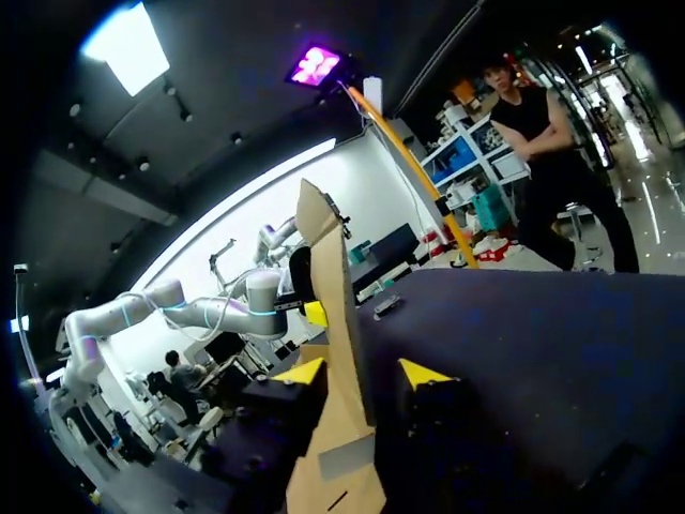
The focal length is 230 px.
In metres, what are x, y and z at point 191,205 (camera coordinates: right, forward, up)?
(-2.623, 2.679, 1.097)

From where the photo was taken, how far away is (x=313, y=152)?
291.6 centimetres

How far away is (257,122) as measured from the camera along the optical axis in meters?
2.428

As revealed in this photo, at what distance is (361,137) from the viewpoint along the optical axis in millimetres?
3388

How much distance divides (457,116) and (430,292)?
252.7 centimetres

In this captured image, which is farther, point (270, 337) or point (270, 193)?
point (270, 193)

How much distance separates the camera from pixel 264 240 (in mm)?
1288

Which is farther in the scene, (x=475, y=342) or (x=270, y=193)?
(x=270, y=193)

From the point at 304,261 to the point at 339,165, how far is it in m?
3.457

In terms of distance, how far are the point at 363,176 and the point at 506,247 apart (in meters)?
2.417

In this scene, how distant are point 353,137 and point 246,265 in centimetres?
266.0

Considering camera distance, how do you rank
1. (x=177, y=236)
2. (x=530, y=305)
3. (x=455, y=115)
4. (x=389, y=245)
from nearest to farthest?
(x=530, y=305), (x=389, y=245), (x=455, y=115), (x=177, y=236)

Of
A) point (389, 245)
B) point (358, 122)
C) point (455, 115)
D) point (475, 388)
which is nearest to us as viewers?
point (475, 388)

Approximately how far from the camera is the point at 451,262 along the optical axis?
9.323ft

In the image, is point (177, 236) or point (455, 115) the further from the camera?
point (177, 236)

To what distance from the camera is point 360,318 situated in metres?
0.716

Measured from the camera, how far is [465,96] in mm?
1689

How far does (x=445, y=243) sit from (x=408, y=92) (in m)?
2.602

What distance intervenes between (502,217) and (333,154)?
271.7cm

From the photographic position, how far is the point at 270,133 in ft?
9.360

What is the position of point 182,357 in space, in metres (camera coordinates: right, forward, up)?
(-2.871, 2.650, -1.343)

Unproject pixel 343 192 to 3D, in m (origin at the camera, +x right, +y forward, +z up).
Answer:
(-0.233, 3.319, 1.284)

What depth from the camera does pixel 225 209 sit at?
276.6cm
